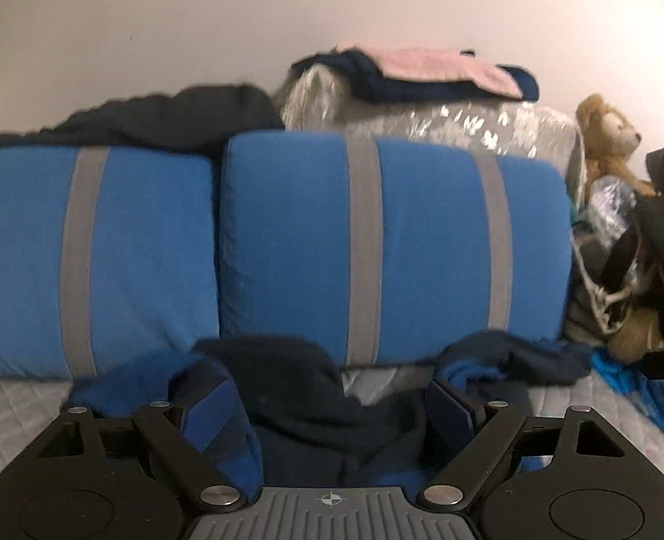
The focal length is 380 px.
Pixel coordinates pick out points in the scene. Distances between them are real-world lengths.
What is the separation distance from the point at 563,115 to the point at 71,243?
0.925 metres

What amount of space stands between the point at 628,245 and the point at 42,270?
0.880m

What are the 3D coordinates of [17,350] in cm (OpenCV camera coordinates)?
(-40.3, 9.3, 34.4)

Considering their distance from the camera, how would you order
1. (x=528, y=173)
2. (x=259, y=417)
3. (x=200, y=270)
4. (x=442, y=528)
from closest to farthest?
1. (x=442, y=528)
2. (x=259, y=417)
3. (x=200, y=270)
4. (x=528, y=173)

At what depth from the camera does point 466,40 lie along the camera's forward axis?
73.1 cm

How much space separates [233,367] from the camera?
355mm

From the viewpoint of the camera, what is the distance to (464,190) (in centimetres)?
50.2

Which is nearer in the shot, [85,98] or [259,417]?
[259,417]

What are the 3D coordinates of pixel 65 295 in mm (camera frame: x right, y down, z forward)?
(-322, 25, 368)

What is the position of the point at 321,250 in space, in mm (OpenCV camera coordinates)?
(-13, -24, 459)

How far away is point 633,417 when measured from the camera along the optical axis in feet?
1.232

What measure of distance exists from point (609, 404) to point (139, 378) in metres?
0.591

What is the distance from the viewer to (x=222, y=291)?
18.00 inches

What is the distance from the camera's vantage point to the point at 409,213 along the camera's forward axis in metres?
0.482

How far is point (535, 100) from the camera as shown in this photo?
621 millimetres

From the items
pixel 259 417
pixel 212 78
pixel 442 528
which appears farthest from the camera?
pixel 212 78

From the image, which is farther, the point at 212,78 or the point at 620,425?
the point at 212,78

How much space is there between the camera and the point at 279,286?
0.451 metres

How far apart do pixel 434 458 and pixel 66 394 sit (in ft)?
1.445

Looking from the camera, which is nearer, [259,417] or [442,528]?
[442,528]

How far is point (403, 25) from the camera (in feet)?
2.294

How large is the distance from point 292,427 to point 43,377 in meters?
0.343

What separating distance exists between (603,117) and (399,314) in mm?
764
